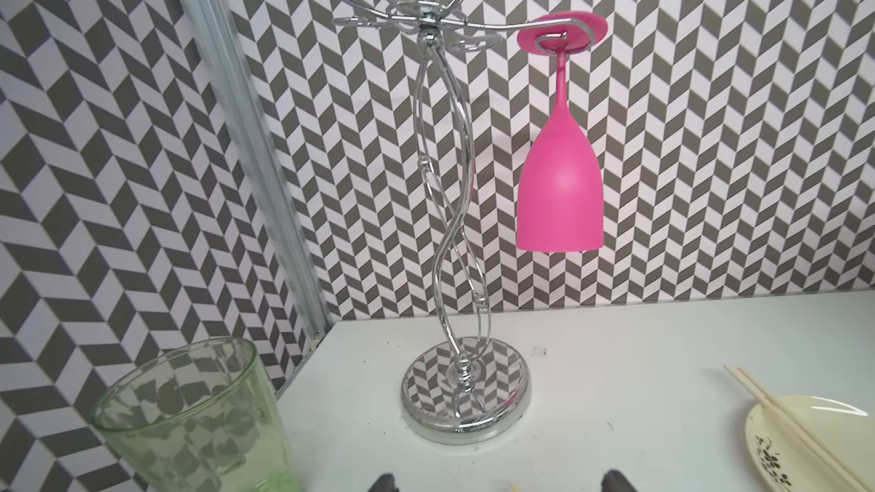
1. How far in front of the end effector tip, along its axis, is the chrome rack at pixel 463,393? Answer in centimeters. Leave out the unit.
22.4
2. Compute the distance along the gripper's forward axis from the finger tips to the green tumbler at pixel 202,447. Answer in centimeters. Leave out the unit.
7.9
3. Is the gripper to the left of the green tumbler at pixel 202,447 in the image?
No.
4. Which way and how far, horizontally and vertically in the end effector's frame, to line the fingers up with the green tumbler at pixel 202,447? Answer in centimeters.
left by 16.7, down by 8.2
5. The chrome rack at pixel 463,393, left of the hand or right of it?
left
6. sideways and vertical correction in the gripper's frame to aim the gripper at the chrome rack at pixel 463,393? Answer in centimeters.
left by 2.1, down by 17.6
